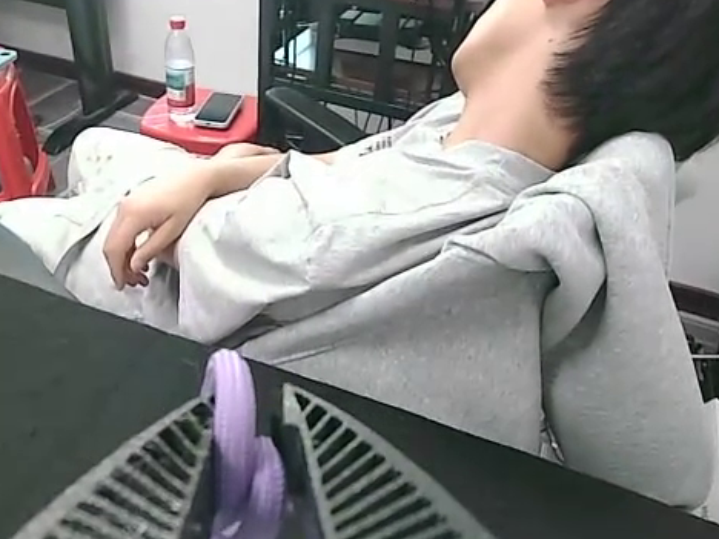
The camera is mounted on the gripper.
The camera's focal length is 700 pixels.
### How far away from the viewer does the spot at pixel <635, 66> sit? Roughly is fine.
roughly 59 cm

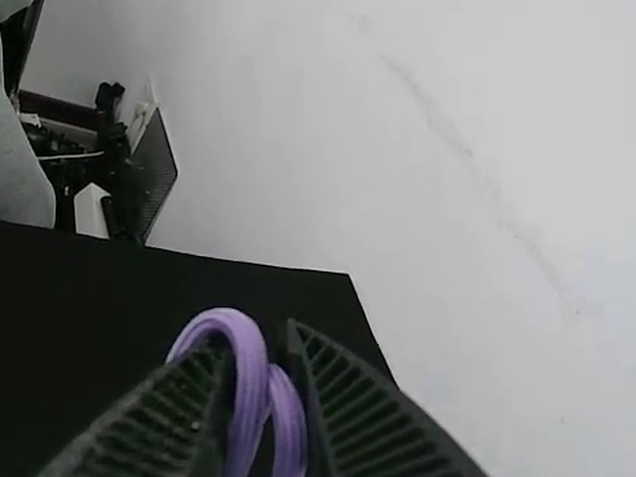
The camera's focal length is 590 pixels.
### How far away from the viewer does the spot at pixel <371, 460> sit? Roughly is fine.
roughly 9 cm

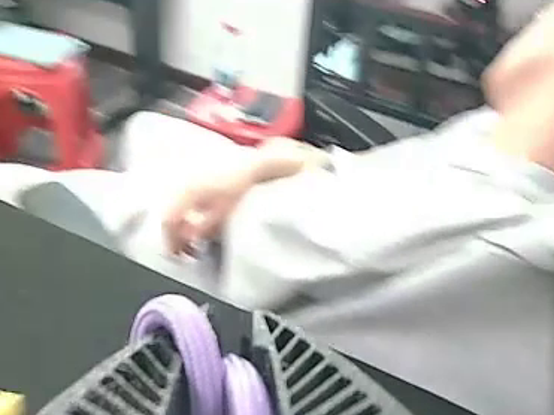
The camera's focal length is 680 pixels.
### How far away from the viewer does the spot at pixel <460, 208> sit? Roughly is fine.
roughly 58 cm

